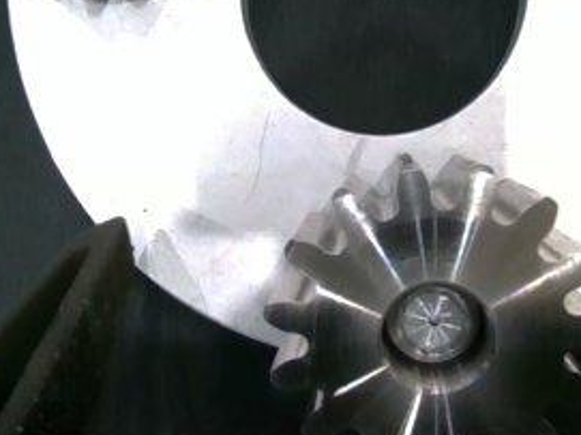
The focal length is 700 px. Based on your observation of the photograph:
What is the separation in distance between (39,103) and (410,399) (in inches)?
3.33

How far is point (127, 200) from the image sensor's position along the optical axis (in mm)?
131

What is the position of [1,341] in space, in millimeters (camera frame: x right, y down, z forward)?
(-39, 17, 94)

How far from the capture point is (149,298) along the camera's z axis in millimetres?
141

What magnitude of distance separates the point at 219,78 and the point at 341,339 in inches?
2.08

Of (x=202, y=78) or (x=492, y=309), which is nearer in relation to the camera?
(x=492, y=309)

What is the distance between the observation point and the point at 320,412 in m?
0.105

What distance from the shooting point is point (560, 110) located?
0.397ft

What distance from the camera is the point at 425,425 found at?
0.102m

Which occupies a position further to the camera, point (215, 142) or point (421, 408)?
point (215, 142)

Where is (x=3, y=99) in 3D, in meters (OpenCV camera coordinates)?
(-0.055, -0.023, 0.140)

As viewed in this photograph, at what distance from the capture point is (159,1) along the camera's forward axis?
0.126 metres

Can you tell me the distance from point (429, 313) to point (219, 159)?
49 mm

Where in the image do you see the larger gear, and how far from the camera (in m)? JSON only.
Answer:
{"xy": [434, 343], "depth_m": 0.102}

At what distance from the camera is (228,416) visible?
0.142m

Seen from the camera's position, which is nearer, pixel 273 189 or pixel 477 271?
pixel 477 271

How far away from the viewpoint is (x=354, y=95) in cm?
13.1

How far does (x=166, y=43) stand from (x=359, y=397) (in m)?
0.070
